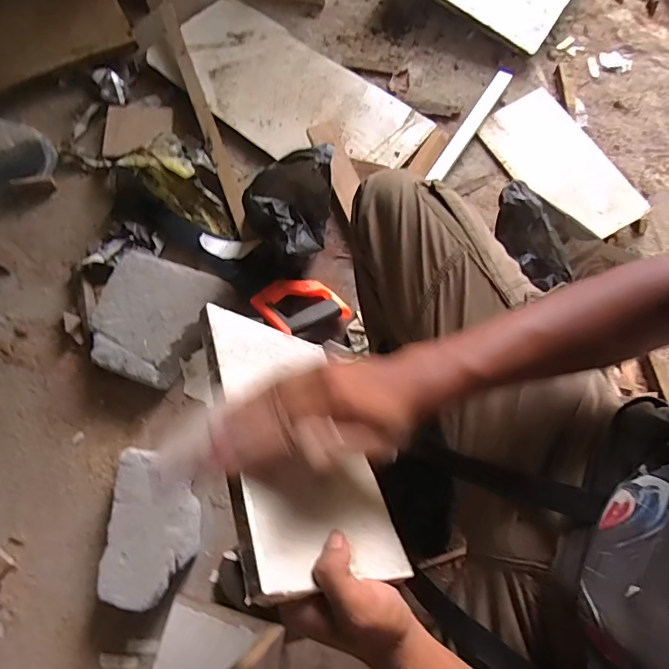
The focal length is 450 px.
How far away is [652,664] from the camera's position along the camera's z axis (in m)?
0.244

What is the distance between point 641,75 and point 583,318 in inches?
40.74

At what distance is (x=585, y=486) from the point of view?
36.5cm

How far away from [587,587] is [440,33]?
42.25 inches

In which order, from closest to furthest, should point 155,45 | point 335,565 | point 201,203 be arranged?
point 335,565 < point 201,203 < point 155,45

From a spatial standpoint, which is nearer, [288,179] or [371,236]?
[371,236]

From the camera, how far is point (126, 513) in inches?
24.89

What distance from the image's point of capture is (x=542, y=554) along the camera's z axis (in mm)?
373

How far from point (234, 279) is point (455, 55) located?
68.5 cm

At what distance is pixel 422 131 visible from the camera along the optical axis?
92.2cm

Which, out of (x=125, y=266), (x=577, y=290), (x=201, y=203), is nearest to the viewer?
(x=577, y=290)

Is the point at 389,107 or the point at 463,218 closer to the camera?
the point at 463,218

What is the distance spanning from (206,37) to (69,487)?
35.30 inches

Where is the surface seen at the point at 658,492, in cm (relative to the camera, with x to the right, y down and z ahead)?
(22.3, 10.9, 31.9)

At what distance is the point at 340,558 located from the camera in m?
0.288

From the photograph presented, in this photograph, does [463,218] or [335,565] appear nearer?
[335,565]

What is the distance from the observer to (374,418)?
1.013 ft

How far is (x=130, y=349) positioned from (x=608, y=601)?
0.662 metres

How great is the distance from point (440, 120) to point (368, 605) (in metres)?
0.915

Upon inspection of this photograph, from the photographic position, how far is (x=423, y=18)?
1.033 metres

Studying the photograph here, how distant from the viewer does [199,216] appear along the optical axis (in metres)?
0.833

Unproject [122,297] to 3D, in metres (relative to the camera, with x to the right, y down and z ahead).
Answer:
(-0.346, -0.059, 0.731)

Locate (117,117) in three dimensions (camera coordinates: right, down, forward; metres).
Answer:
(-0.424, -0.422, 0.884)
